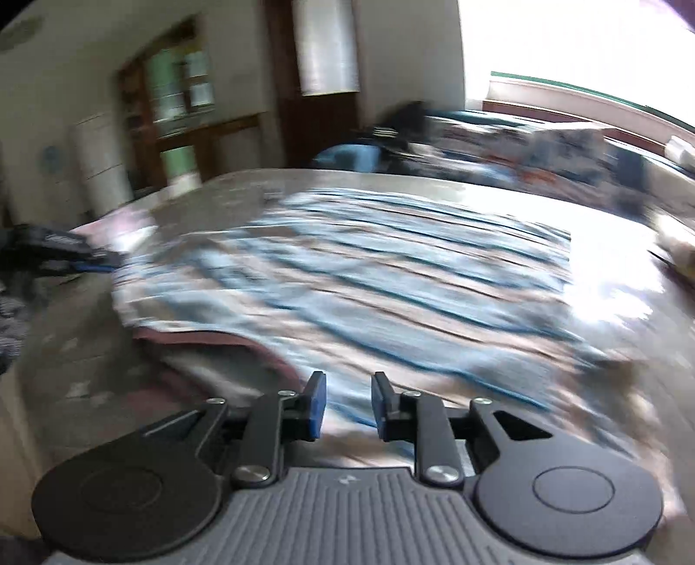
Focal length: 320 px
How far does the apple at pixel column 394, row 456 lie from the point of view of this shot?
The camera can't see the apple from here.
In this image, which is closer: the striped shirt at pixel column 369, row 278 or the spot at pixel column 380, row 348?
The spot at pixel column 380, row 348 is nearer the lens.
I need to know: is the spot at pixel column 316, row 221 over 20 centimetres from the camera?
yes
